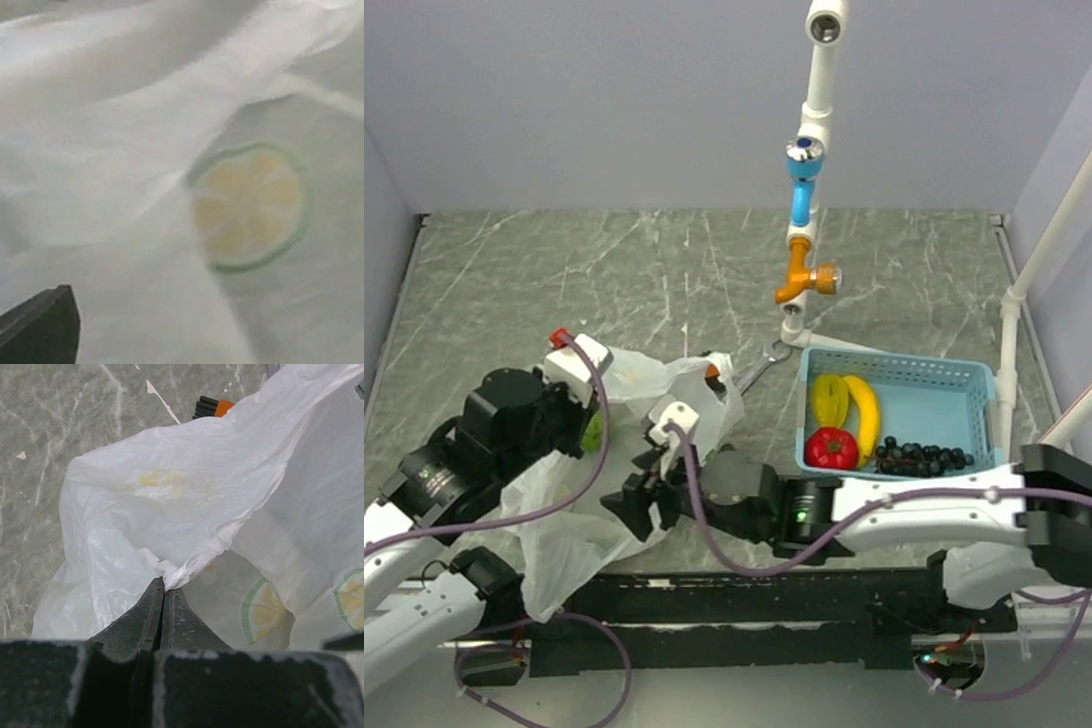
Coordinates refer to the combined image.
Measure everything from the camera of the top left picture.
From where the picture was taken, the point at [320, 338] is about 31.6 centimeters away.
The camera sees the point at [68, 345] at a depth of 15.0 centimeters.
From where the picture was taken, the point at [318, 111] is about 37.1 centimeters away.
